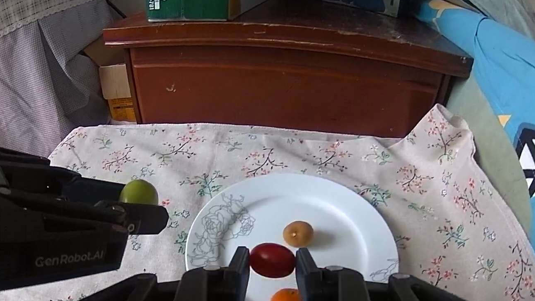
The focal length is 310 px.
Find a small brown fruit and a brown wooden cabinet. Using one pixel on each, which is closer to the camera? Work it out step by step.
Small brown fruit: at (298, 233), depth ≈ 28.6 cm
Brown wooden cabinet: at (286, 78), depth ≈ 38.3 cm
Comparison: 28.6 < 38.3
Answer: small brown fruit
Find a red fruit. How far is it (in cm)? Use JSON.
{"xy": [272, 259], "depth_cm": 13.6}
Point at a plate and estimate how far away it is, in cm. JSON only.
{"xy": [357, 210], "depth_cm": 32.9}
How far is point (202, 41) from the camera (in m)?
0.34
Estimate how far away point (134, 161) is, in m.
0.39
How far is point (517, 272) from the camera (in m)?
0.20
